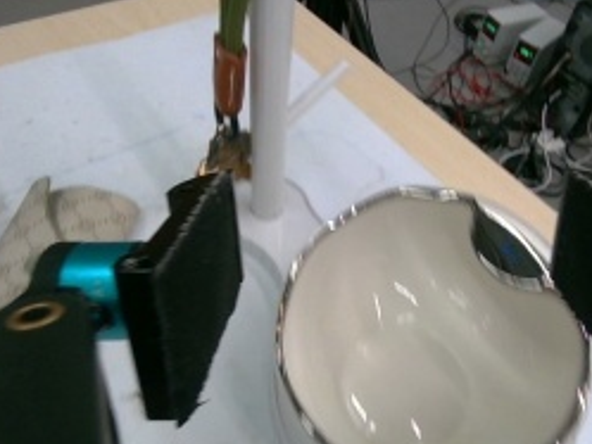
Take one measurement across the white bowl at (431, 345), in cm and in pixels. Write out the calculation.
Real size ≈ 11.9 cm
Edge pixels: (279, 351), (586, 351)
Apparent size = 586 - 279 = 307 px
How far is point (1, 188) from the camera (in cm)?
33.1
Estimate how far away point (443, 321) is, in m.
0.266
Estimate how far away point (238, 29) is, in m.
0.221
